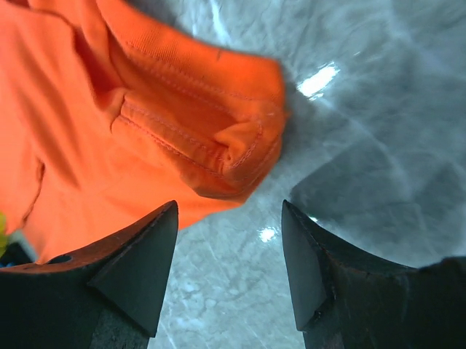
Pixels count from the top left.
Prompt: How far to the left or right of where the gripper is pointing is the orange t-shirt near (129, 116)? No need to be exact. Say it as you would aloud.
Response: Left five centimetres.

